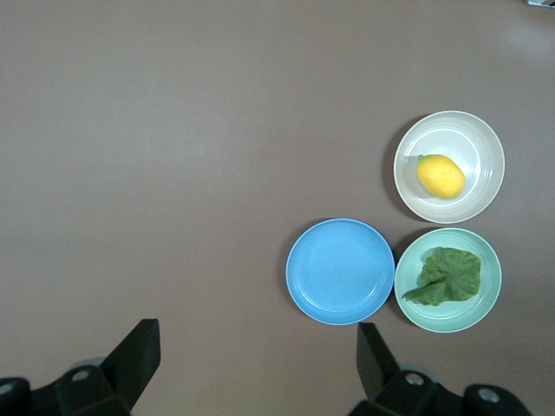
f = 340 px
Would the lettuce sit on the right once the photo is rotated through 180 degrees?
no
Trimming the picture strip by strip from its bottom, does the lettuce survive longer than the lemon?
no
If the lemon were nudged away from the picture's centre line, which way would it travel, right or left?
right
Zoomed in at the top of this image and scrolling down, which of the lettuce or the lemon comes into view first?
the lemon
